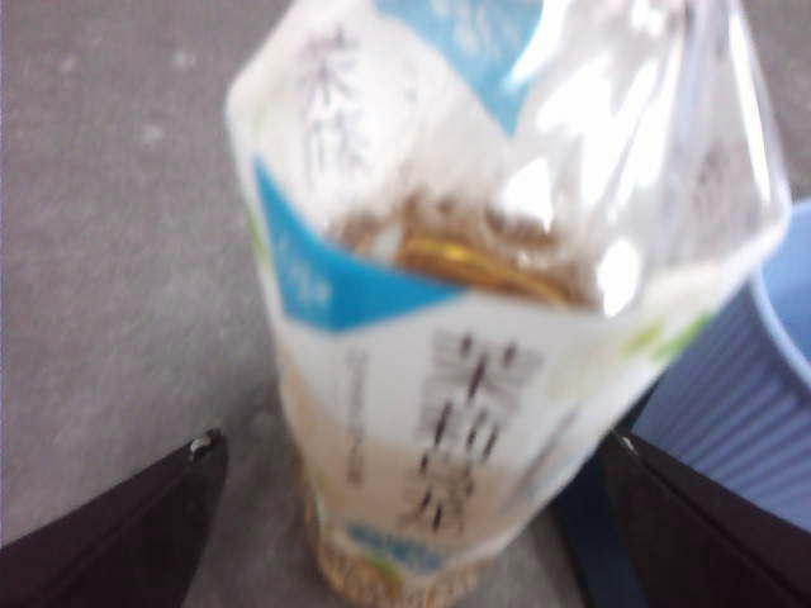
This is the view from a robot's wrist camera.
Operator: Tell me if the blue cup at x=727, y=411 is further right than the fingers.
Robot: Yes.
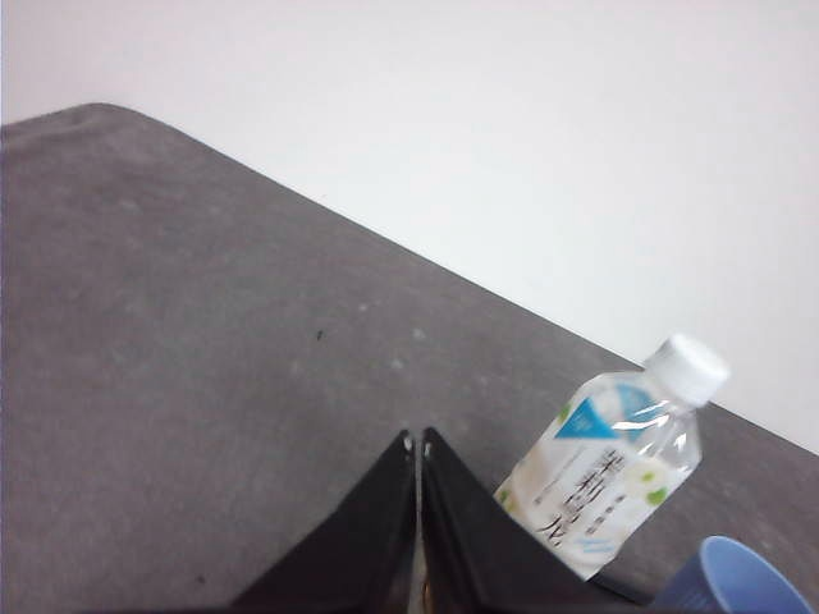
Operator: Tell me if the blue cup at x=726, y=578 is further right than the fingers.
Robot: Yes.
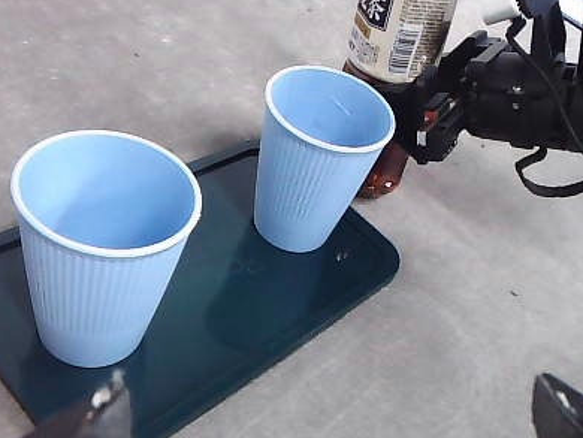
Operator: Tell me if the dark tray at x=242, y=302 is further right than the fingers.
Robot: No.
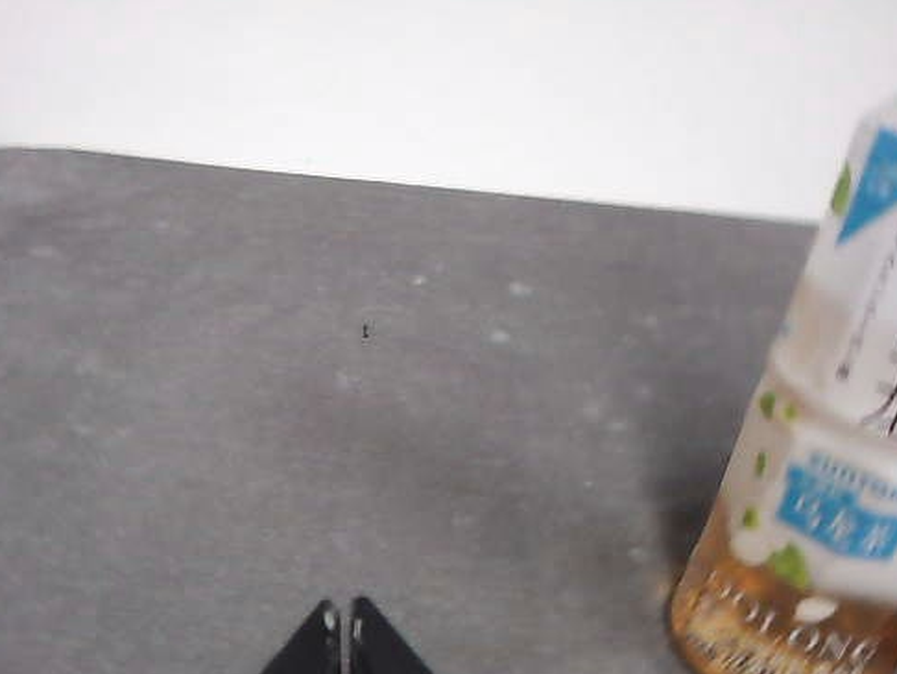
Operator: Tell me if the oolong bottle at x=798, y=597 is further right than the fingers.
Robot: Yes.
